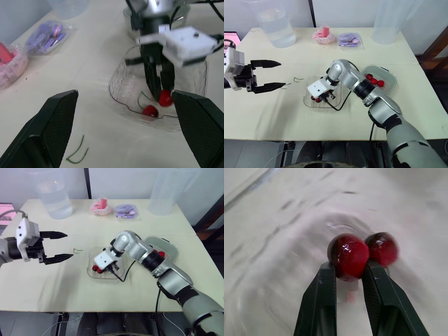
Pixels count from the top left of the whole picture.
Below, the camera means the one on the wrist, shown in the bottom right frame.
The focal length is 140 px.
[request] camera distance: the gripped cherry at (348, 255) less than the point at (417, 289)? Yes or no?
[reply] Yes.
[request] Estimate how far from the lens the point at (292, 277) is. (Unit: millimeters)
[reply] 120 mm.
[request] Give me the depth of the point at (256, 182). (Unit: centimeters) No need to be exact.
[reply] 12 cm.
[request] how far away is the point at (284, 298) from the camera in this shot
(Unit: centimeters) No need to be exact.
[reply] 12 cm.
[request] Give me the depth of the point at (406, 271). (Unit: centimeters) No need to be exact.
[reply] 13 cm.
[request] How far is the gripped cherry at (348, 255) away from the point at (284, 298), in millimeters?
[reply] 75 mm.
